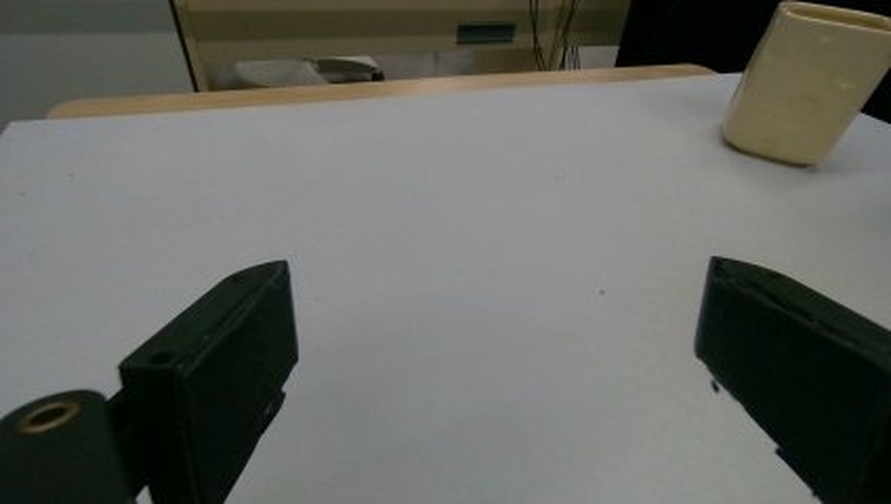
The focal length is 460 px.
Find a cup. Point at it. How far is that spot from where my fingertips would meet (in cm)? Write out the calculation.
Where the fingertips would meet: at (484, 282), depth ≈ 11.4 cm
Cup: at (818, 68), depth ≈ 34.3 cm
Ahead = object depth - fingertip depth = 34.3 - 11.4 = 22.9 cm
Right of the fingertips ≈ 27.2 cm
Down from the fingertips ≈ -14.7 cm
Straight-line distance = √(ahead² + right² + down²) = √(22.9² + 27.2² + (-14.7)²) = 38.5 cm
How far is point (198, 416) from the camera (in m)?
0.062
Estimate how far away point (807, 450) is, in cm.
6.8
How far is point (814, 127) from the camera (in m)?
0.363
